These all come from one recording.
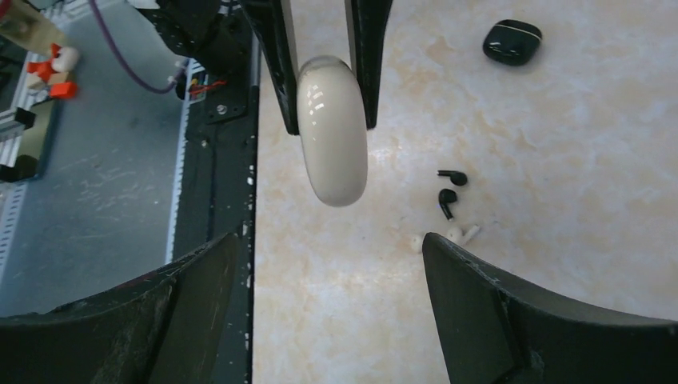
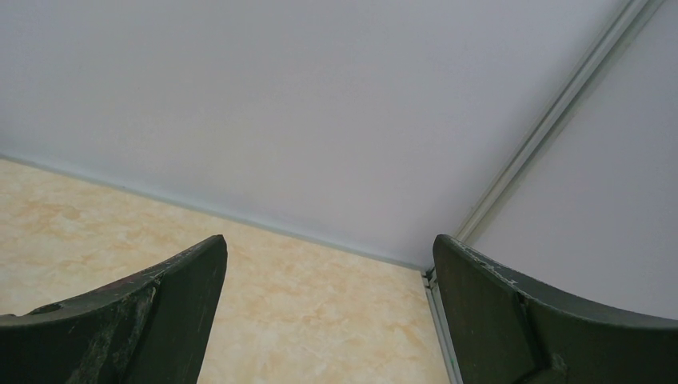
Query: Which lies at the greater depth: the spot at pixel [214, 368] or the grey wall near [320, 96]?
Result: grey wall near [320, 96]
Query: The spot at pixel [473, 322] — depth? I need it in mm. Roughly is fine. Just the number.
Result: 106
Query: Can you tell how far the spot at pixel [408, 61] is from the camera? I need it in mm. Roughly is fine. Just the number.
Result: 537
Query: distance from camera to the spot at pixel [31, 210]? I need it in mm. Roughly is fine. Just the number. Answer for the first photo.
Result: 584
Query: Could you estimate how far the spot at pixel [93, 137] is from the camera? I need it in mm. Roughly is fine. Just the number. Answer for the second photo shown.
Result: 597
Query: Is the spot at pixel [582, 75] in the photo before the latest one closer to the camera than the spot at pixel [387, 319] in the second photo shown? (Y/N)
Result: Y
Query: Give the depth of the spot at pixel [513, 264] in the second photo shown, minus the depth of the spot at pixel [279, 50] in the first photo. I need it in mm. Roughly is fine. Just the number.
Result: 462
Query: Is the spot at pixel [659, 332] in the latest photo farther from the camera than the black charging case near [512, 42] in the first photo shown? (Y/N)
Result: N
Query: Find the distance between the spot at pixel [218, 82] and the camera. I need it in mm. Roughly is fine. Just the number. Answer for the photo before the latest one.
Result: 505
